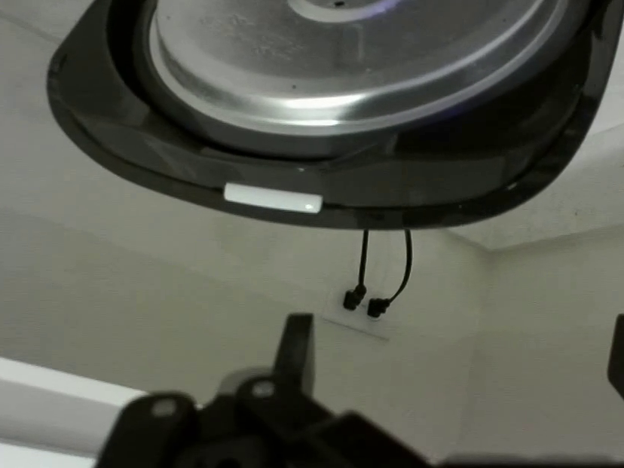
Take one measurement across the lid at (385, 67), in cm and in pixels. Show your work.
Real span ~ 15.0 cm
Edges: (155, 67), (518, 67)
Apparent span = 518 - 155 = 363 px
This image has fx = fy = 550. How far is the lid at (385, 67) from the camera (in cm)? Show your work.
Distance = focal length * real span / apparent span = 550 * 15.0 / 363 = 22.7 cm
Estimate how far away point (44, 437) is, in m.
0.327
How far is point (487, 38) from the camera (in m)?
0.205
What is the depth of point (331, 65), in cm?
21.3
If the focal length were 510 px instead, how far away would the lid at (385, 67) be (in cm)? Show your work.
Distance = focal length * real span / apparent span = 510 * 15.0 / 363 = 21.1 cm
